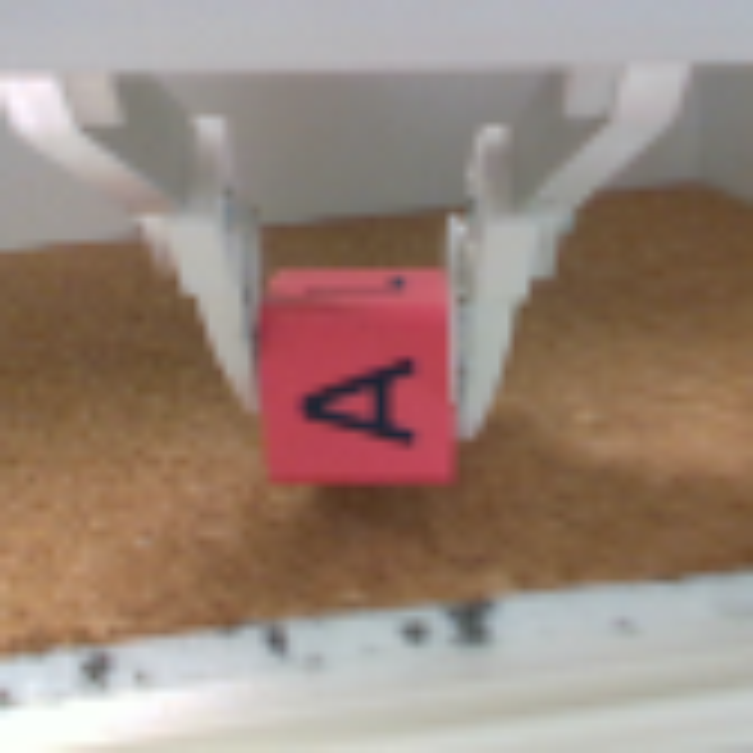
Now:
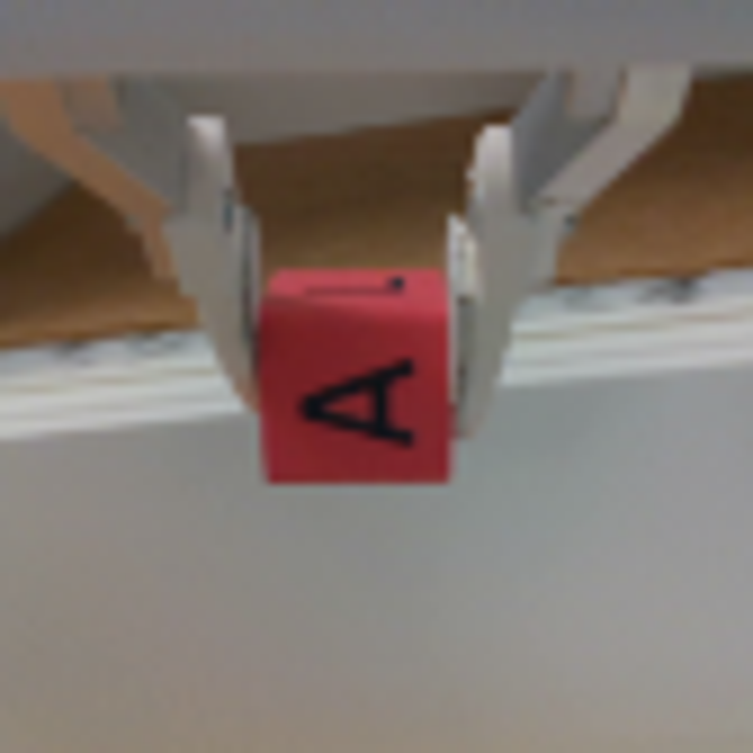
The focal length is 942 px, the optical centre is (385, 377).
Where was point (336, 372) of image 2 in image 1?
moved
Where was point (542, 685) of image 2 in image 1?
out of view
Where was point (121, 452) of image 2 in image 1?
out of view
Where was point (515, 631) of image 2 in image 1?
out of view
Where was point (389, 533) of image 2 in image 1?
out of view
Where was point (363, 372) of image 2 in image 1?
moved
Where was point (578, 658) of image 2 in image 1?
out of view
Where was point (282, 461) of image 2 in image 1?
moved
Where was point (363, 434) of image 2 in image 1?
moved
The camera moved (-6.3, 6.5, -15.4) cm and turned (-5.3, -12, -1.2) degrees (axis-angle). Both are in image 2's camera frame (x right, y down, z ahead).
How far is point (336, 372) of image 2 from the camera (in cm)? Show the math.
Match in image 1: it moved, so can't triangulate
Depth ≈ 19.6 cm
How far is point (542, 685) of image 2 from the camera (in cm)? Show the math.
Match in image 1: out of view, so can't triangulate
Depth ≈ 31.6 cm
